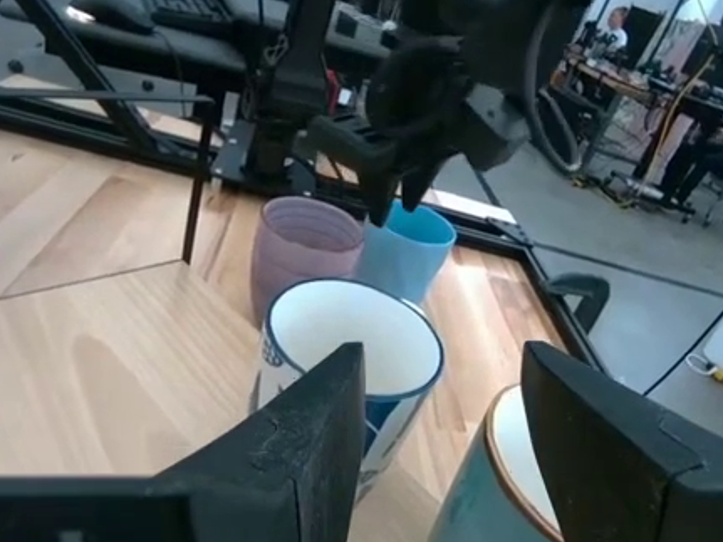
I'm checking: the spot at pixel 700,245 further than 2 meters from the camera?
Yep.

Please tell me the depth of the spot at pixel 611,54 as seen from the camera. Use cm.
Maybe 459.6 centimeters.

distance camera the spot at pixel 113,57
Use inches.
It's 35.4 inches away.

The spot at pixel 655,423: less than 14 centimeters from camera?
Yep.

